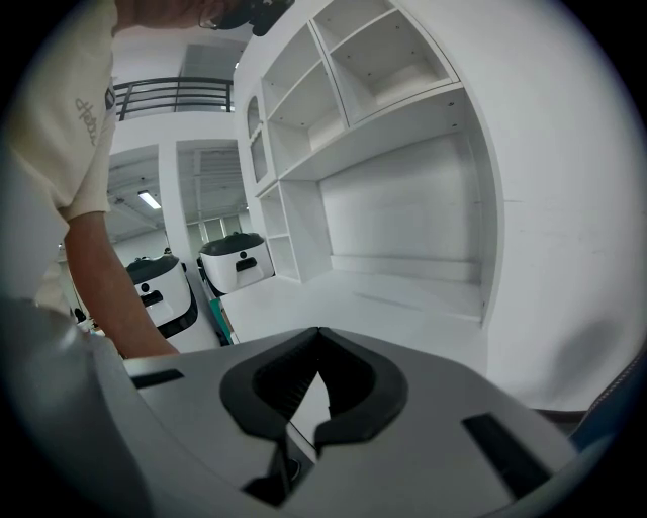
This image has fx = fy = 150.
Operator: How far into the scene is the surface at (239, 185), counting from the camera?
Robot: ~367.8 cm
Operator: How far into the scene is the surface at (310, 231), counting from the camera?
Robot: ~78.7 cm
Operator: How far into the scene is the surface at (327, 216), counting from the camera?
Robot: ~83.7 cm
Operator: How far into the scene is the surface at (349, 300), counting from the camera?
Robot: ~51.2 cm
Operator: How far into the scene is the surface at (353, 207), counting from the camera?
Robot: ~69.5 cm
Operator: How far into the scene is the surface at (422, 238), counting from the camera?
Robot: ~50.4 cm
